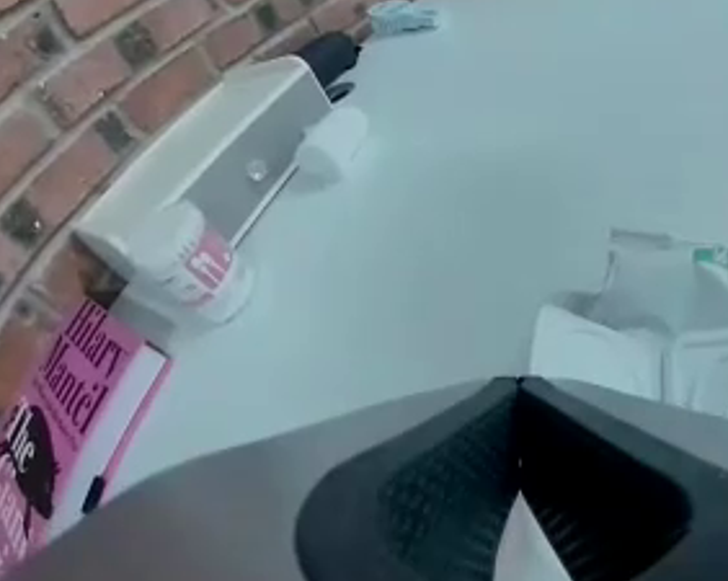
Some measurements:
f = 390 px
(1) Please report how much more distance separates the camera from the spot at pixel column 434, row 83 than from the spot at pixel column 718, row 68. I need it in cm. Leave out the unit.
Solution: 16.8
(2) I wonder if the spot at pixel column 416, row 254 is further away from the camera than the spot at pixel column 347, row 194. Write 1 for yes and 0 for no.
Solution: 0
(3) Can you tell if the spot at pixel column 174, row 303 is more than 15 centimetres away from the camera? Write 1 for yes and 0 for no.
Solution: 1
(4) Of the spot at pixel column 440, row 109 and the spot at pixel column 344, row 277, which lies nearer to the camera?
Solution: spot at pixel column 344, row 277
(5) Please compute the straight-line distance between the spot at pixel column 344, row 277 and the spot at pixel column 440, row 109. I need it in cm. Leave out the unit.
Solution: 19.5
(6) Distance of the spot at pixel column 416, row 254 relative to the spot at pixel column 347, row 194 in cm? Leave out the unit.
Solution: 10.0
